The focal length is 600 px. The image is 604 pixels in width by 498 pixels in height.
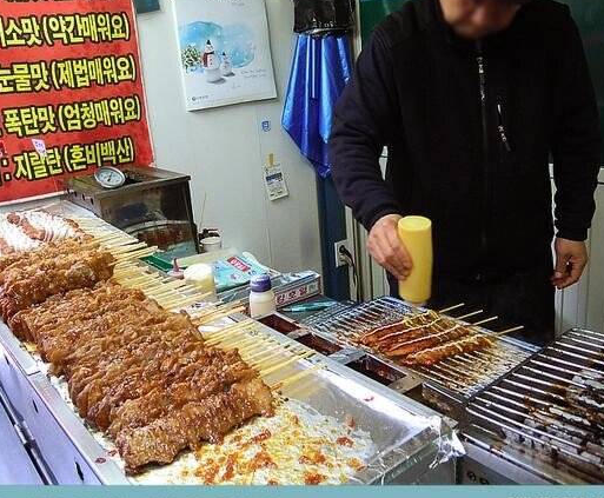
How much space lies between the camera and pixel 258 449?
1.36 m

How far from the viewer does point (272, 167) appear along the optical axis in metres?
4.67

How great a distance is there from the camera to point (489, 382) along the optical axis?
1.63m

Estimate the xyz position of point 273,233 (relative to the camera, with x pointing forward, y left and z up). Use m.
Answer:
(4.81, 0.23, 0.12)

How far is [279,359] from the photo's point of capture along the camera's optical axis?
5.54 feet

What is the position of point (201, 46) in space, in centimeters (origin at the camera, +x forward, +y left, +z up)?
(409, 69, 139)

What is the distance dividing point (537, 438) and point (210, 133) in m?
3.45

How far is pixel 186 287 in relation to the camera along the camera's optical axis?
2.26 meters

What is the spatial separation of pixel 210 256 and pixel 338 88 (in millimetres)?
1769

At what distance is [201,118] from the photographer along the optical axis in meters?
4.21

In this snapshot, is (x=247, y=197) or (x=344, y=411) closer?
(x=344, y=411)

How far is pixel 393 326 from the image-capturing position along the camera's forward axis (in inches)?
79.8

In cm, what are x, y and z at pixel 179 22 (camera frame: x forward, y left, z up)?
(397, 82, 151)

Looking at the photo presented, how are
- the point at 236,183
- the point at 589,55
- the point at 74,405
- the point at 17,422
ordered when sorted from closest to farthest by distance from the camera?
the point at 74,405, the point at 17,422, the point at 589,55, the point at 236,183

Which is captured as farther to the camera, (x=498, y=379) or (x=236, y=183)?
(x=236, y=183)

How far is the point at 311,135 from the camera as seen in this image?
4623 millimetres

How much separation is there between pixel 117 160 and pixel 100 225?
98cm

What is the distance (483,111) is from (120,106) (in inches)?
99.1

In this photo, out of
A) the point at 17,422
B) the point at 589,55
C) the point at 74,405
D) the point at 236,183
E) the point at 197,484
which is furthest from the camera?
the point at 236,183

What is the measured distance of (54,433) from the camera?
151cm

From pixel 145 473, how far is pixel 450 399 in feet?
2.44

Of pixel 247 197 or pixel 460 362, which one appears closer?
pixel 460 362

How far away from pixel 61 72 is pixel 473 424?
3233 millimetres
